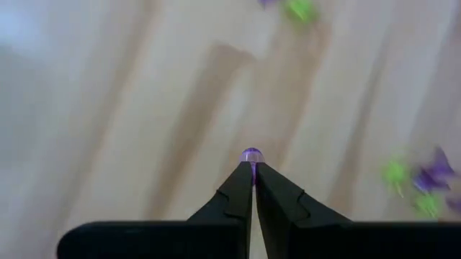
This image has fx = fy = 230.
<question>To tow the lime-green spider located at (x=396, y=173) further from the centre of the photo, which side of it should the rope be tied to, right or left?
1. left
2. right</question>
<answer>2. right</answer>
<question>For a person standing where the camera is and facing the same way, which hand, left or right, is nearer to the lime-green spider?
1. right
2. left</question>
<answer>1. right</answer>
